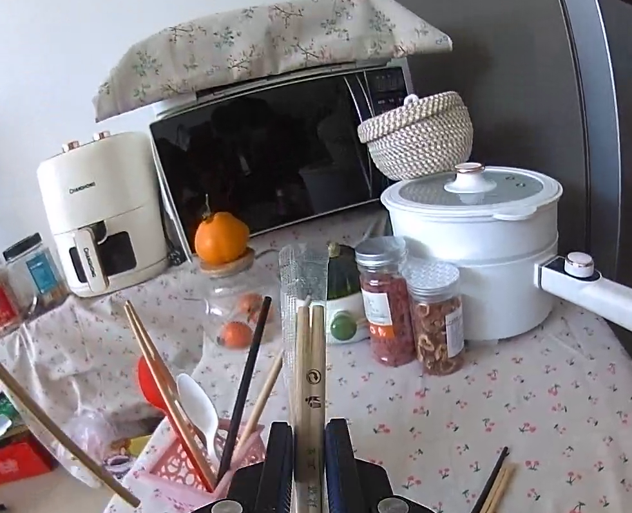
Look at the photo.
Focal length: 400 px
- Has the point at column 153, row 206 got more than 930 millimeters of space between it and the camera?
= No
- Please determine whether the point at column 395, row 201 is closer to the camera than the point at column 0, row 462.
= Yes
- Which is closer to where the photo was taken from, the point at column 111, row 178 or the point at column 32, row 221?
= point at column 111, row 178
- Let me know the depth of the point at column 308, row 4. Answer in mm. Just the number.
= 567
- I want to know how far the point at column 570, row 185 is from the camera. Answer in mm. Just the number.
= 569
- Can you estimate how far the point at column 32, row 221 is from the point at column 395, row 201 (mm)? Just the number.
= 876
